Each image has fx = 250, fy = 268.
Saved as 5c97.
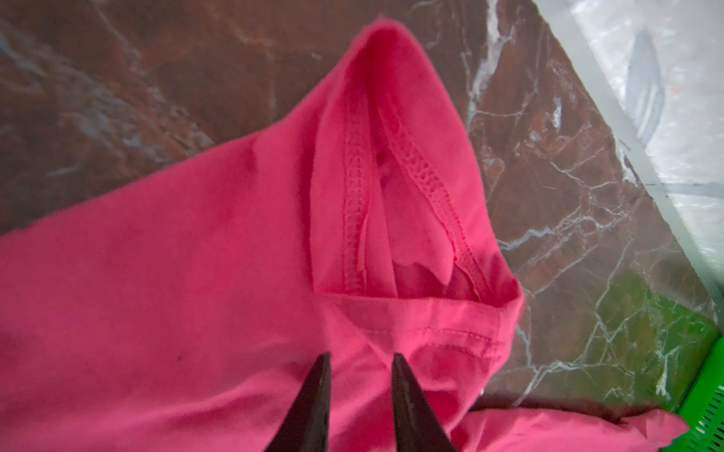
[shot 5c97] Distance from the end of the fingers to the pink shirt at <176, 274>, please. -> Something like 6.8 centimetres.
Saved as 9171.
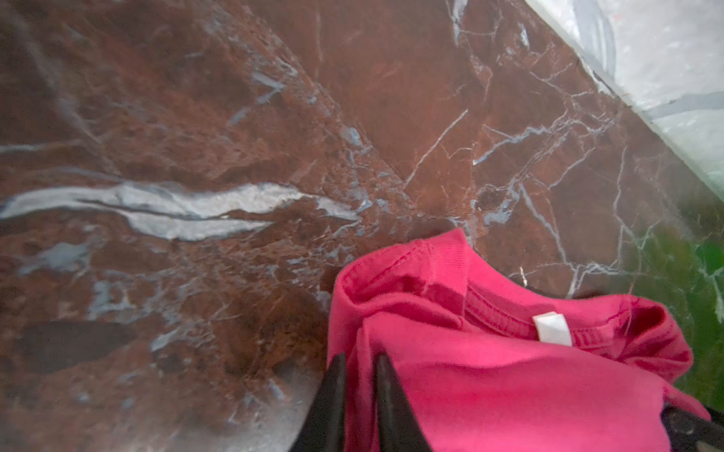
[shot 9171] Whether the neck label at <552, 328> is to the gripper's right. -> yes
